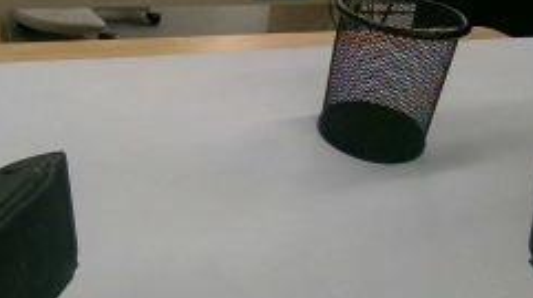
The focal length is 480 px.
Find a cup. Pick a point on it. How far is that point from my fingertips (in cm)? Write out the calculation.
Where the fingertips would meet: pixel (293, 170), depth ≈ 11.4 cm
Cup: pixel (383, 122), depth ≈ 32.6 cm
Ahead = object depth − fingertip depth = 32.6 − 11.4 = 21.2 cm
Right of the fingertips ≈ 7.9 cm
Down from the fingertips ≈ -1.9 cm
Total distance = √(ahead² + right² + down²) = √(21.2² + 7.9² + (-1.9)²) = 22.7 cm
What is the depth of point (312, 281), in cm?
24.0
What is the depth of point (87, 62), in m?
0.423
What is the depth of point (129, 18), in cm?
221.6
